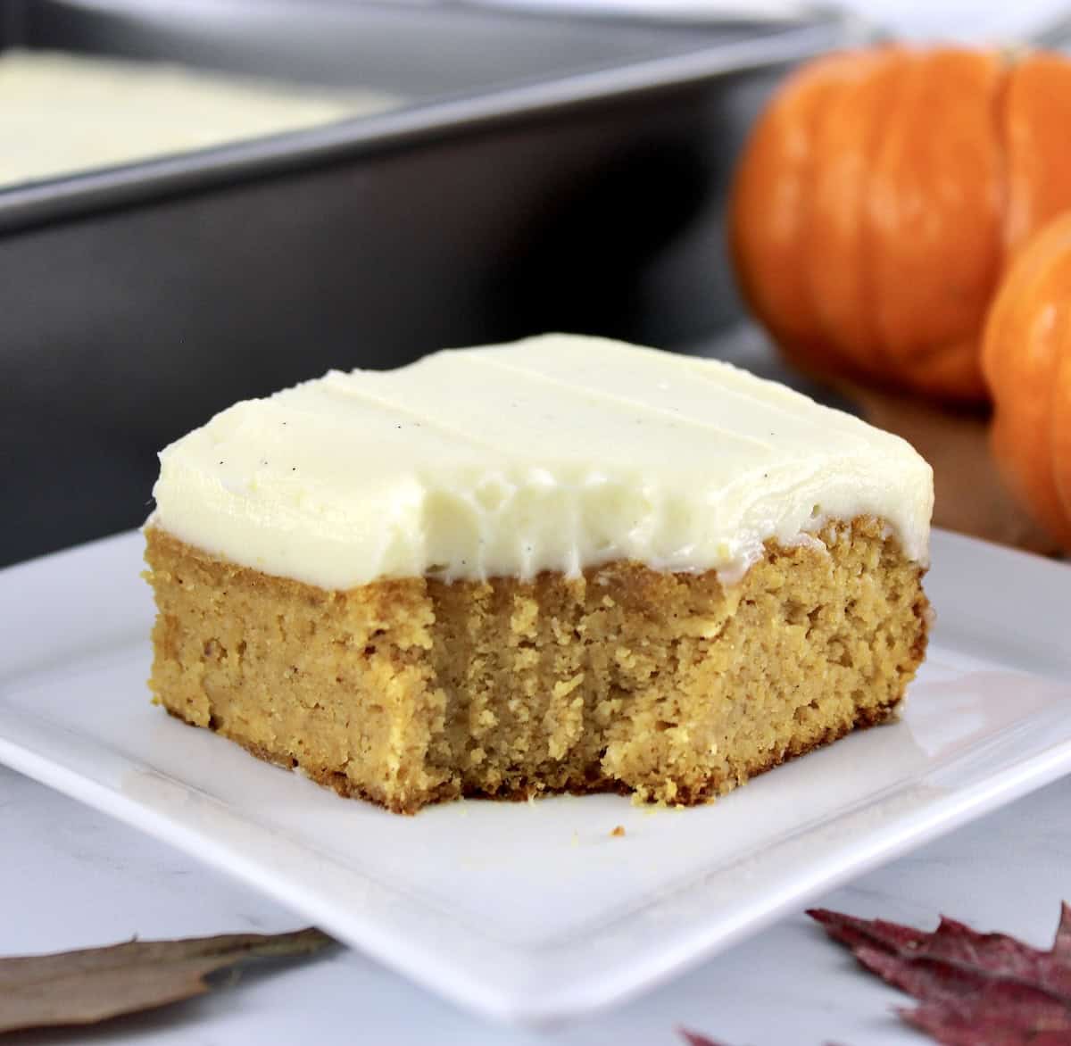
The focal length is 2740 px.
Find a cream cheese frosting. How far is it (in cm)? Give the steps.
Location: (530, 468)
Opposite edges: (161, 478), (921, 462)
Span in pixels = √((921 - 161)² + (478 - 462)²) = 760 px
True span ≈ 8.4 cm
Depth = focal length · true span / span in pixels = 2740 · 8.4 / 760 = 30.3 cm
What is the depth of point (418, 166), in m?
0.411
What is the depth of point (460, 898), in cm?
27.6
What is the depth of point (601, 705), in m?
0.306
